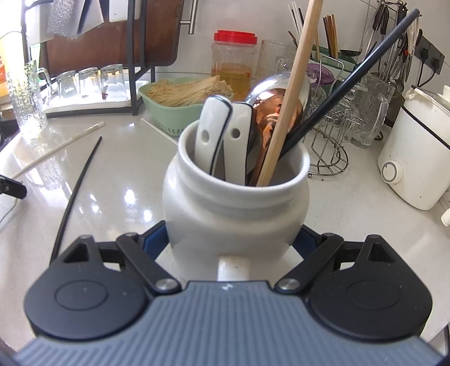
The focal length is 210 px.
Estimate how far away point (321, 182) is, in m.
0.28
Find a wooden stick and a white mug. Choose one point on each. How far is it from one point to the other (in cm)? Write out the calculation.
Wooden stick: pixel (314, 6), depth: about 6.3 cm
White mug: pixel (228, 231), depth: about 7.8 cm
Difference across the image: about 10.2 cm
Depth difference = 7.8 - 6.3 = 1.5 cm
Distance = sqrt(difference across the image^2 + depth difference^2) = sqrt(10.2^2 + 1.5^2) = 10.3 cm
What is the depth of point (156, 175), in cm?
25.6
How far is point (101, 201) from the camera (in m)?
0.21
